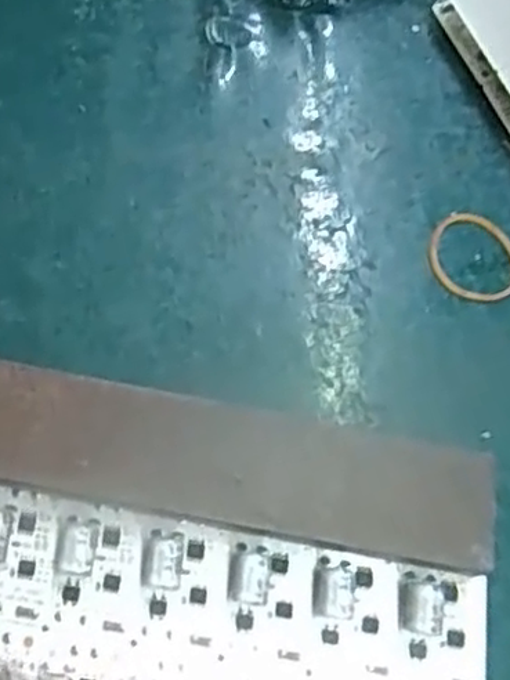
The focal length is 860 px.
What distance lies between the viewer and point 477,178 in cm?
31.3

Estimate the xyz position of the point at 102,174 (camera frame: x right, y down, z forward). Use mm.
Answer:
(-53, -58, 292)

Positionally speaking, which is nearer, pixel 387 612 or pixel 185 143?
pixel 387 612

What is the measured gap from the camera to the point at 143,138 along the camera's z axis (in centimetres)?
30.0

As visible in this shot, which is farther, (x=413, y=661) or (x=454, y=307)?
(x=454, y=307)

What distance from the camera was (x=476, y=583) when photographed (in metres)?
0.276

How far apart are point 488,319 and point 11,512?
168 millimetres

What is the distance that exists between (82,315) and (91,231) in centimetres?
3.0

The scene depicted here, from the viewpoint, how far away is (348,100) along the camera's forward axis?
0.315 m

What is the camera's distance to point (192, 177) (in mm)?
299

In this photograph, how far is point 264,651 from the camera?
0.262 metres

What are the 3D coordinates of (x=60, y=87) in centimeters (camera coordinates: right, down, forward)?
(-7.1, -9.2, 29.9)

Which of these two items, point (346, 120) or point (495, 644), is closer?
point (495, 644)

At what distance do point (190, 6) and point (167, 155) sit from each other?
6.4 centimetres

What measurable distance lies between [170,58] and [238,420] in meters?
0.138

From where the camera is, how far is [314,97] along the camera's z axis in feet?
1.027

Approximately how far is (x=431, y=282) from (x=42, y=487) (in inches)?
5.75

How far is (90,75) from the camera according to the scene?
30.2cm

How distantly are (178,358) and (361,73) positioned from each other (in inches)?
5.09

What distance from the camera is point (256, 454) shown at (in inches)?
10.23

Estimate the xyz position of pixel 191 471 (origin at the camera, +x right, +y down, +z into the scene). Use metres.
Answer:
(-0.019, 0.038, 0.256)
